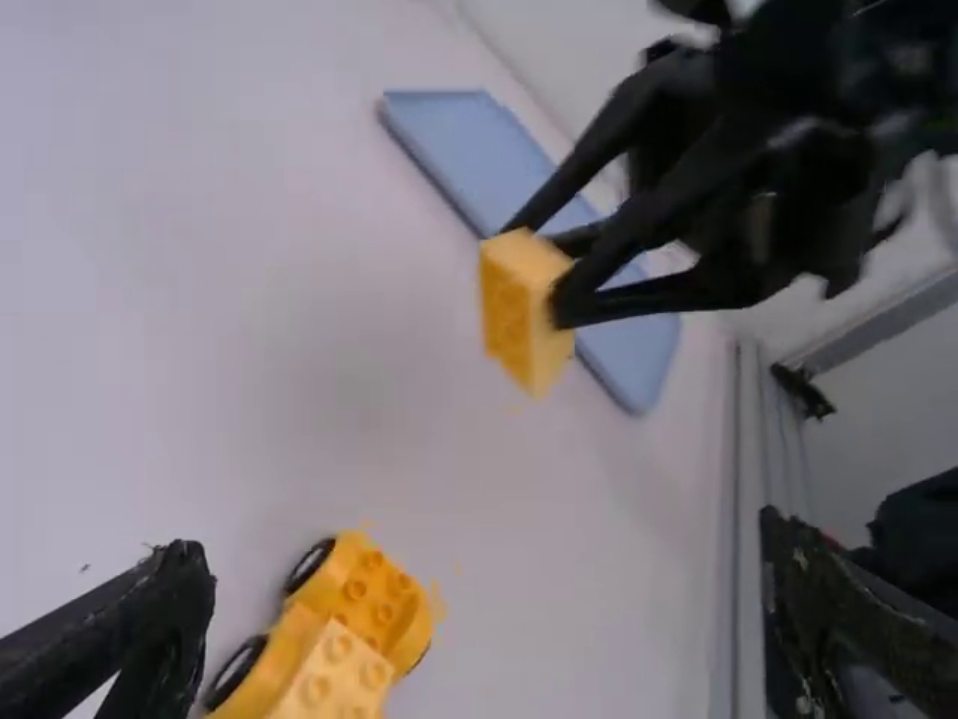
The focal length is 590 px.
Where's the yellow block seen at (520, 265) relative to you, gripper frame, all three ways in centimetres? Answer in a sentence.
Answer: Reaching the yellow block seen at (520, 265) means the fingers travel 0.9 centimeters right, 1.8 centimeters up and 11.4 centimeters forward.
